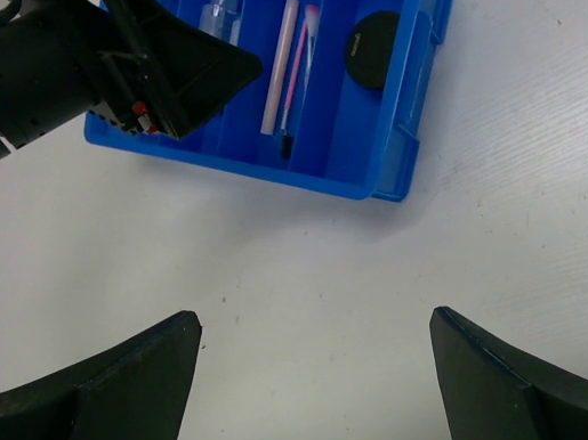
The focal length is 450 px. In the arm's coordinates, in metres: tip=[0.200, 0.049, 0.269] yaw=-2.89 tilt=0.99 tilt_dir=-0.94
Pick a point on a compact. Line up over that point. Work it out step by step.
Compact: at (369, 47)
Spot straight below the gripper: (477, 283)
Offset right in the image ≈ -0.073 m
Offset up in the image ≈ 0.196 m
Image right, in the arm's axes = (cos(yaw), sin(yaw)) = (cos(-2.89), sin(-2.89)) = (-0.969, -0.249)
Image up, in the arm's axes = (-sin(yaw), cos(yaw)) = (0.249, -0.969)
Move = offset right × image right + offset up × image up = -0.073 × (-0.969, -0.249) + 0.196 × (0.249, -0.969) = (0.120, -0.172) m
New position = tip + move = (0.200, 0.049) + (0.120, -0.172) = (0.320, -0.123) m
Distance to move = √(0.120² + (-0.172)²) = 0.210 m
Already lined up (within 0.02 m)? 0.210 ≥ 0.02, so no
